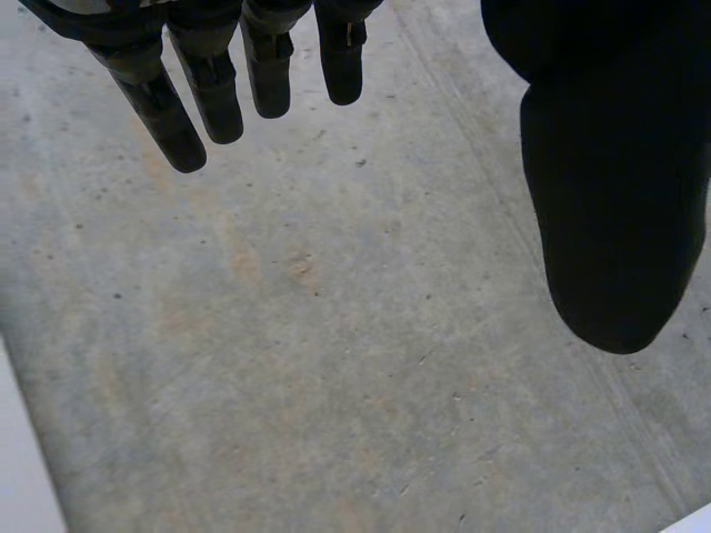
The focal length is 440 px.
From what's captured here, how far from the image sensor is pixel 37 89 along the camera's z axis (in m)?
0.53

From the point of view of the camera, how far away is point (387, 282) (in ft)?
1.58

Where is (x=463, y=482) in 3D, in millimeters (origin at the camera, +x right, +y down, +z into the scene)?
(110, 217, 443)

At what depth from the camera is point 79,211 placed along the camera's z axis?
1.644ft

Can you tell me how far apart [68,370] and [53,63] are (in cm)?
37.5

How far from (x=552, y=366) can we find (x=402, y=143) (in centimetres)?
30.2

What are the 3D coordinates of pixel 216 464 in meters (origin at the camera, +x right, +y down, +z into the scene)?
(-0.144, 0.200, 0.445)

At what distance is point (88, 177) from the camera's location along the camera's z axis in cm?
51.0

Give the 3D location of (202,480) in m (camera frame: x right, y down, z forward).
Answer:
(-0.157, 0.215, 0.442)

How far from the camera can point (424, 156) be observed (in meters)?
0.51

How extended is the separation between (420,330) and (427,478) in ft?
0.49

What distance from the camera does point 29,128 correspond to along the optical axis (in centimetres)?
52.1

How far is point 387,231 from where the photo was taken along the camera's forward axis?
496 mm

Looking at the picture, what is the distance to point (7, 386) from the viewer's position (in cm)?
45.7

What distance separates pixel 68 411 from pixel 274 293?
0.25 m

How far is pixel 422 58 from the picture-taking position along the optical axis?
1.767ft

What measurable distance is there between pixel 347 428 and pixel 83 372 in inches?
11.33

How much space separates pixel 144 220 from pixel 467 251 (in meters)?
0.37
